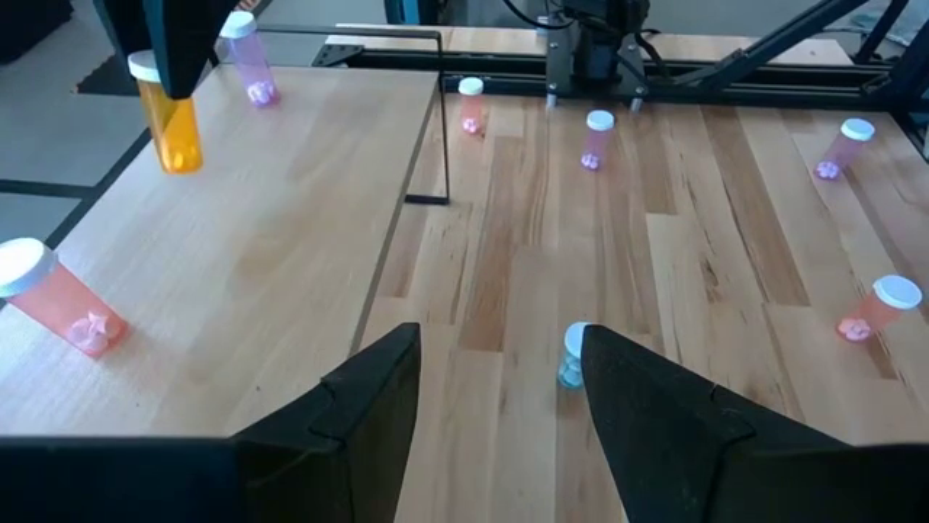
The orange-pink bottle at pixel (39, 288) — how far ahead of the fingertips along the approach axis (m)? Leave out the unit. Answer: 0.085
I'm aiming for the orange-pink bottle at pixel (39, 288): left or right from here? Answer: left
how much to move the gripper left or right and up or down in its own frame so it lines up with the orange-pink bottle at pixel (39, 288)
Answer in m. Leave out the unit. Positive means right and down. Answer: [-0.192, 0.021]
